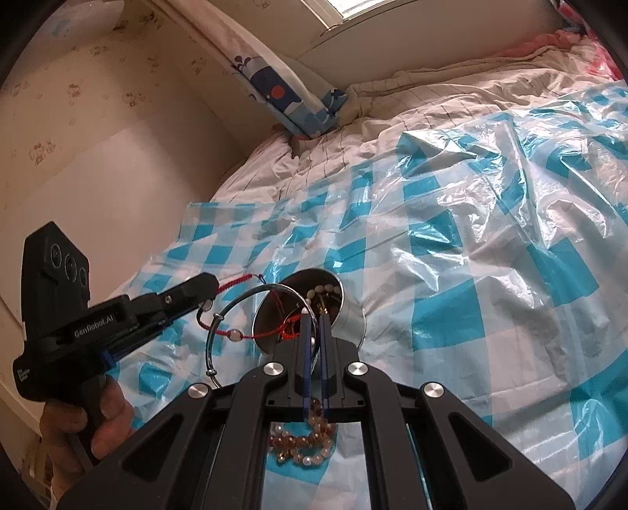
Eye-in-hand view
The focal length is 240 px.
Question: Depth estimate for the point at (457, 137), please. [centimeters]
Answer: Depth: 34.3 cm.

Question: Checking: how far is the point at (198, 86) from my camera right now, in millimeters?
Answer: Roughly 957 mm from the viewpoint.

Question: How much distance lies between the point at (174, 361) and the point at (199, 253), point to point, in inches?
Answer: I'd say 10.8 in.

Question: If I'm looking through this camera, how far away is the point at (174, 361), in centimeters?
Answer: 32.6 cm from the camera.

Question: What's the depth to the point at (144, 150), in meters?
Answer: That's 0.748 m.

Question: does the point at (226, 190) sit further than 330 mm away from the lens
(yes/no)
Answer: Yes.

